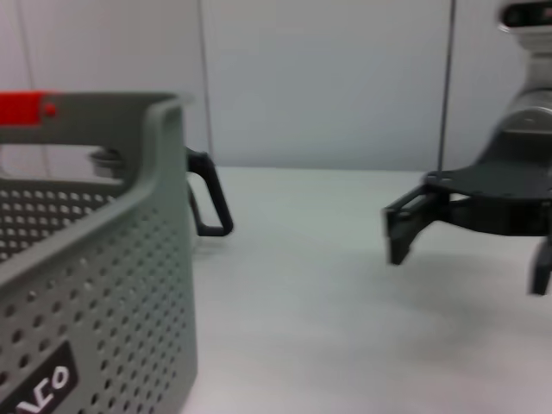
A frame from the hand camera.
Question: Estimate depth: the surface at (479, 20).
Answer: 0.791 meters

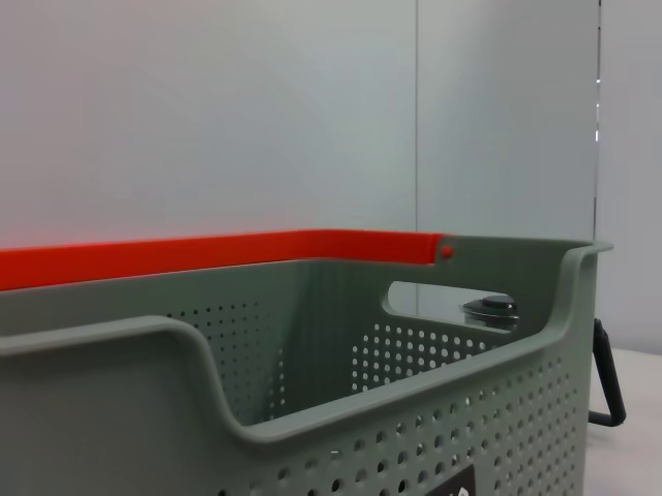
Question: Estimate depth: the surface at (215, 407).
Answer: 0.165 meters

